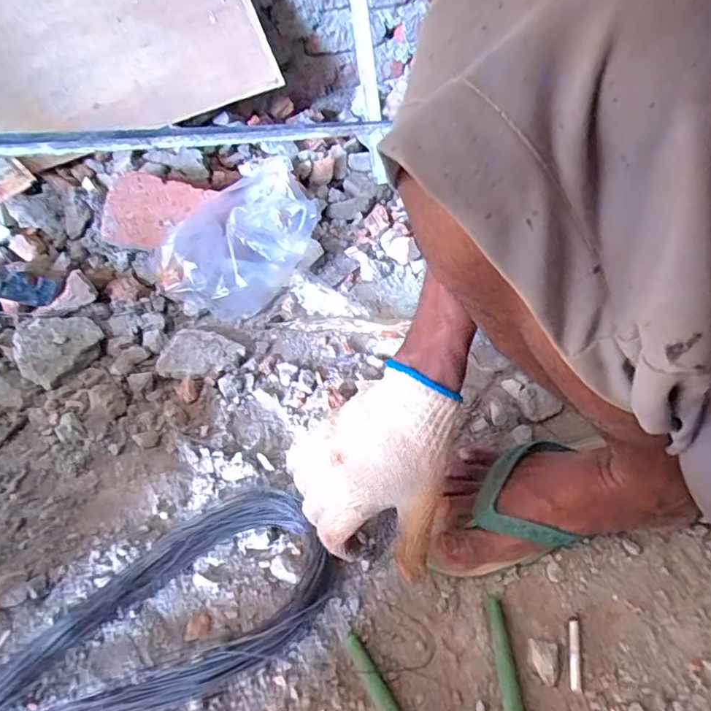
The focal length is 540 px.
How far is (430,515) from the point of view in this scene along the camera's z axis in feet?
1.385

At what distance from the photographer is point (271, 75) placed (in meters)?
0.923

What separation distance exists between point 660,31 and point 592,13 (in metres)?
0.016

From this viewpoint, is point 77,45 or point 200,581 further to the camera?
point 77,45

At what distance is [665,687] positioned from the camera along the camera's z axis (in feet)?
1.339

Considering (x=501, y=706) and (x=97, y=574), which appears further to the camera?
(x=97, y=574)

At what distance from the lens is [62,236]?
73.9cm

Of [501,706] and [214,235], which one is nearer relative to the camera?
[501,706]

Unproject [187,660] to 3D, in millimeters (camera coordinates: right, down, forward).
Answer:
(-127, 231, 411)

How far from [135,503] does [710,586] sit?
524 mm

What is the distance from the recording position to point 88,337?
2.109 ft

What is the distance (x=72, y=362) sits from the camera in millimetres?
626

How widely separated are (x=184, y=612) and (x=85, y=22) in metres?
0.745

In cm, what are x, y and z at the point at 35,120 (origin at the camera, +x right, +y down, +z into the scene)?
(-43.7, -32.0, 72.7)

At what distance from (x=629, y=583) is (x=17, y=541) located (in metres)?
0.539

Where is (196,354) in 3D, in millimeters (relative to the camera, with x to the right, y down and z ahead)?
(-191, -2, 647)

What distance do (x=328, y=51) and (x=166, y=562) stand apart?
1.068 metres

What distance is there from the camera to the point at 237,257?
731 millimetres

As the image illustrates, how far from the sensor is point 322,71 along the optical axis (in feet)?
3.723

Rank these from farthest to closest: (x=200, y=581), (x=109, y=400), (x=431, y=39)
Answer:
(x=109, y=400) → (x=200, y=581) → (x=431, y=39)

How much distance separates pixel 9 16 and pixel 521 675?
898mm

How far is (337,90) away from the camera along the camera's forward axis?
1.173m

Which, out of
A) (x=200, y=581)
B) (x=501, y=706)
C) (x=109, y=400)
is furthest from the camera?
(x=109, y=400)
